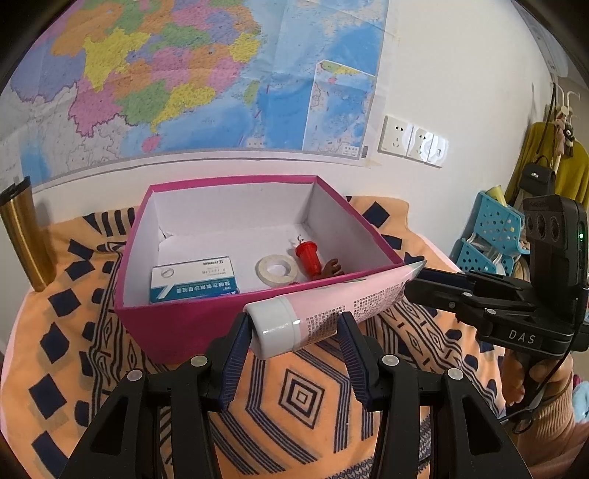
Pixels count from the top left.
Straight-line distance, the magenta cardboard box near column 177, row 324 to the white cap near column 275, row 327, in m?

Looks like 0.110 m.

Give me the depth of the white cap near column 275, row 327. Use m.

Maybe 0.107 m.

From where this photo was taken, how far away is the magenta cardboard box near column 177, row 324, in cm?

It's about 16.7 cm away.

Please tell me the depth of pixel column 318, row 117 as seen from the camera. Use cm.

Maybe 35.9 cm.

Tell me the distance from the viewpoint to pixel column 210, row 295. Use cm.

Close to 26.5 cm.

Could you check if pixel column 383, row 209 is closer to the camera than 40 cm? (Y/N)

N

